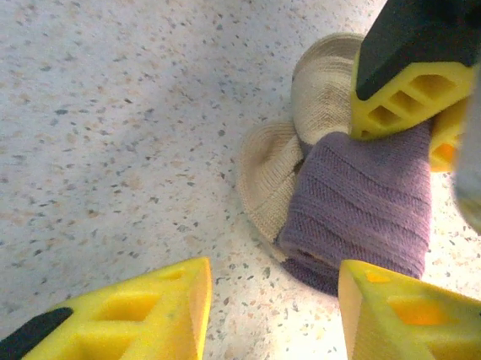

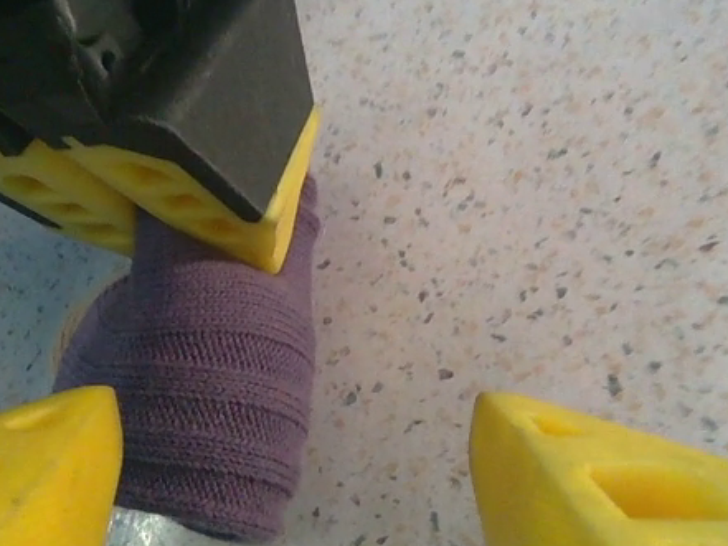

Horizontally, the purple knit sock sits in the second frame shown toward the left.
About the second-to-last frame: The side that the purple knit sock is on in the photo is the right.
